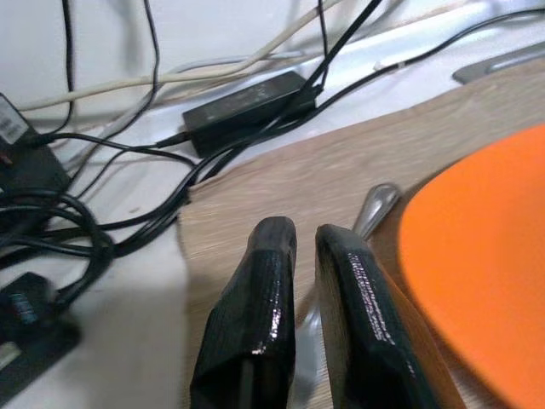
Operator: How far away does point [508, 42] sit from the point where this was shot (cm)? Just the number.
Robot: 36.1
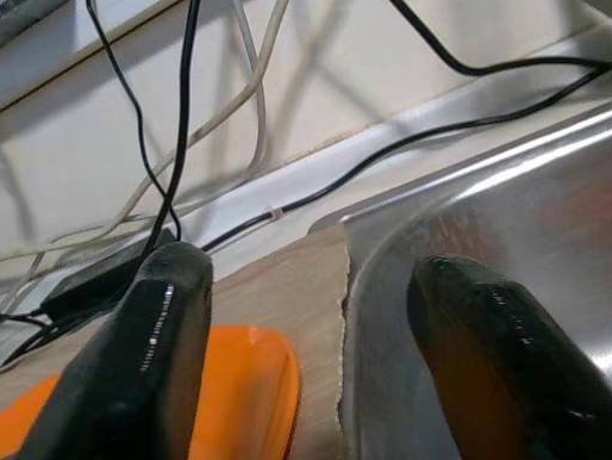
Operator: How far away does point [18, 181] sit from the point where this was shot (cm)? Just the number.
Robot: 46.8
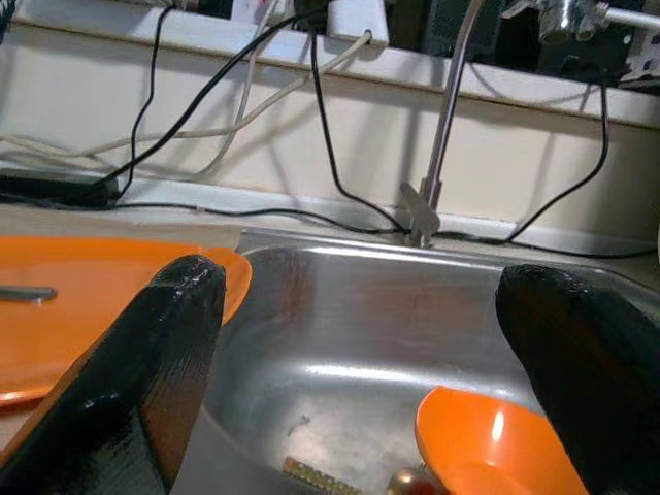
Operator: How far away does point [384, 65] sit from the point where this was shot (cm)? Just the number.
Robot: 51.7
